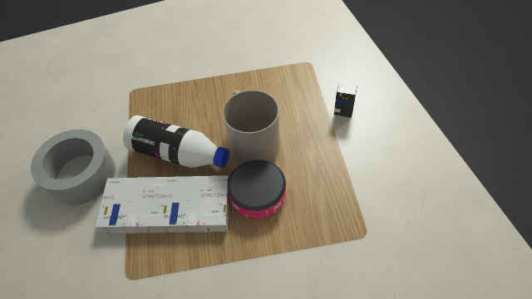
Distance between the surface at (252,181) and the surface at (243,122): 12.6cm
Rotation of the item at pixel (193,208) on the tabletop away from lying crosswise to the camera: 0°
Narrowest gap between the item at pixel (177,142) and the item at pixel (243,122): 0.6cm
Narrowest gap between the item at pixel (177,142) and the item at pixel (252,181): 2.1cm
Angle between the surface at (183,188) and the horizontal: 0°
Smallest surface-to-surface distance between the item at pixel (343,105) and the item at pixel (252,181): 15.4cm
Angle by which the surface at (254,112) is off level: 90°
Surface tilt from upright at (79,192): 0°
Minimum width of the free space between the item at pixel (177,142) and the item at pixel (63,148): 2.6cm
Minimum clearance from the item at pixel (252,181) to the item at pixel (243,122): 0.7cm
